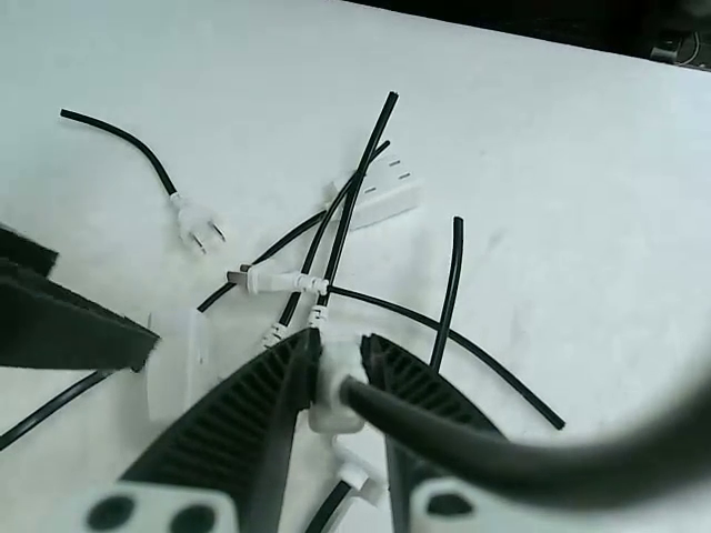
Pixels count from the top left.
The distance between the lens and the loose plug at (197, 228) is 0.28 metres.
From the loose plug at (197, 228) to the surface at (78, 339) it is 0.15 metres.
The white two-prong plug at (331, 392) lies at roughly 0.12 metres from the camera.
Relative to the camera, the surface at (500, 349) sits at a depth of 0.25 metres.
